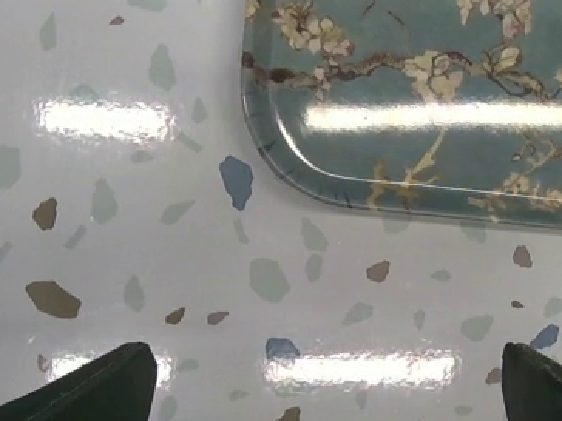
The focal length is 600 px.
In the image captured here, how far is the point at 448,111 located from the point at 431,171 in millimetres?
26

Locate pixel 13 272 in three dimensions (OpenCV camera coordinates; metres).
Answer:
(-0.102, 0.024, 0.243)

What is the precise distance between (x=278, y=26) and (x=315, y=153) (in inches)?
2.02

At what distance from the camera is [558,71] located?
9.91 inches

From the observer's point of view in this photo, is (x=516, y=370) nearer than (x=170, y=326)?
Yes

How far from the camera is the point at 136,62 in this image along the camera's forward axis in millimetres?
245

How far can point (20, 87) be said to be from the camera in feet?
0.79

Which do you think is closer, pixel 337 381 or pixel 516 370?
pixel 516 370

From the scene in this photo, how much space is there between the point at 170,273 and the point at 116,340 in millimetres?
34

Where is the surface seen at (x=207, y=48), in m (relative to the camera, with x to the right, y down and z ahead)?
(-0.028, -0.063, 0.247)

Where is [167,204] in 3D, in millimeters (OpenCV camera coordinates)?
(-44, -2, 247)

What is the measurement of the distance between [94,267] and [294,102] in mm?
102

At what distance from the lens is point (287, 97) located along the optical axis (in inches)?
9.65

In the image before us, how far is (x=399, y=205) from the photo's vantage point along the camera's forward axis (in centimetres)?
23.6

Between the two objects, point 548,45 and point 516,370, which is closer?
point 516,370

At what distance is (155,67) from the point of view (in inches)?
9.66

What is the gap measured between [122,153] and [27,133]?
1.38 inches

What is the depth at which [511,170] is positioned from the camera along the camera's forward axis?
25.2cm

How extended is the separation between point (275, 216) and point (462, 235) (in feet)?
0.27

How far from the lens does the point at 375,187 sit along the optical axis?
0.24 meters

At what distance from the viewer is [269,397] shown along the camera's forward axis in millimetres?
251
